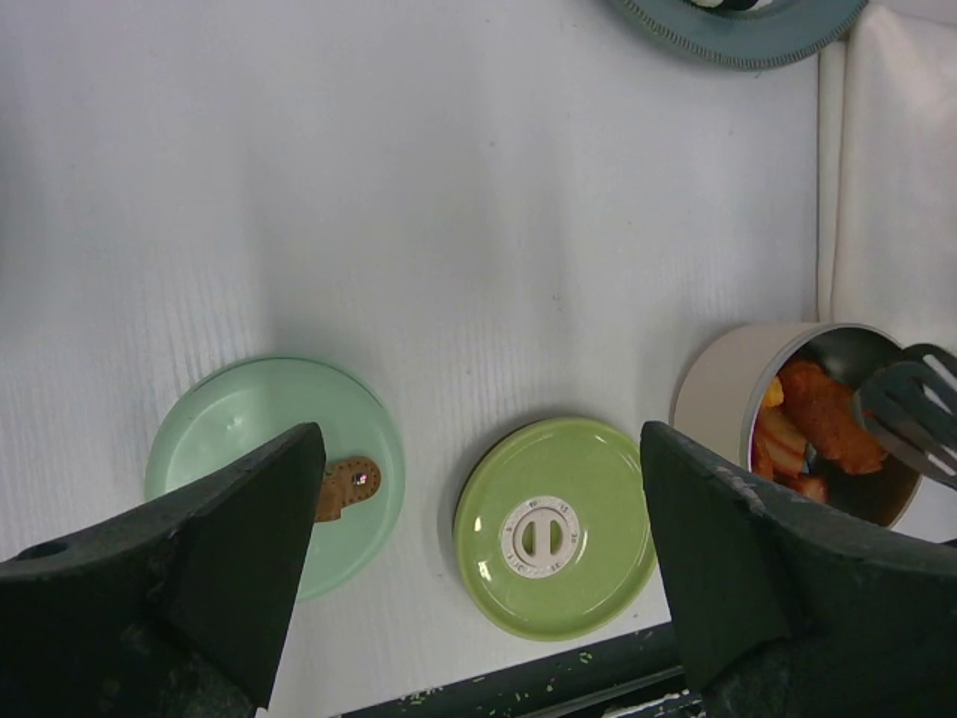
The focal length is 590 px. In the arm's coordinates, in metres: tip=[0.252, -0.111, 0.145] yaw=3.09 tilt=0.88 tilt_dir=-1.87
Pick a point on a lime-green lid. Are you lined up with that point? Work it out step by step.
Lime-green lid: pixel (554, 530)
Where the gripper would land if it went straight down: (400, 388)
Error right in the picture ≈ 0.076 m
Error up in the picture ≈ -0.074 m
Picture right, in the arm's axes = (cos(yaw), sin(yaw)) = (cos(3.09), sin(3.09)) = (-0.999, 0.052)
Picture up, in the arm's axes = (-sin(yaw), cos(yaw)) = (-0.052, -0.999)
Move = error right × picture right + error up × picture up = 0.076 × (-0.999, 0.052) + (-0.074) × (-0.052, -0.999) = (-0.072, 0.078) m
Target = tip + move = (0.252, -0.111) + (-0.072, 0.078) = (0.180, -0.033) m
Length of the move = √((-0.072)² + 0.078²) = 0.106 m
Lined up (within 0.02 m)? 0.106 ≥ 0.02, so no
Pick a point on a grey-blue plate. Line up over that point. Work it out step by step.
Grey-blue plate: pixel (782, 33)
Where the gripper would land if it went straight down: (400, 388)
Error right in the picture ≈ 0.201 m
Error up in the picture ≈ 0.185 m
Picture right, in the arm's axes = (cos(yaw), sin(yaw)) = (cos(3.09), sin(3.09)) = (-0.999, 0.052)
Picture up, in the arm's axes = (-sin(yaw), cos(yaw)) = (-0.052, -0.999)
Move = error right × picture right + error up × picture up = 0.201 × (-0.999, 0.052) + 0.185 × (-0.052, -0.999) = (-0.210, -0.174) m
Target = tip + move = (0.252, -0.111) + (-0.210, -0.174) = (0.042, -0.285) m
Length of the move = √((-0.210)² + (-0.174)²) = 0.273 m
Lined up already (within 0.02 m)? 0.273 ≥ 0.02, so no
